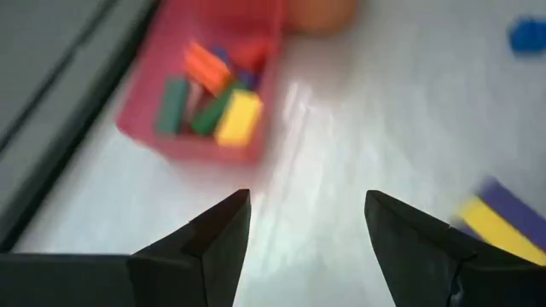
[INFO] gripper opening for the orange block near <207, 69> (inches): 1.3
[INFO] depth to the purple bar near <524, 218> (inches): 9.0
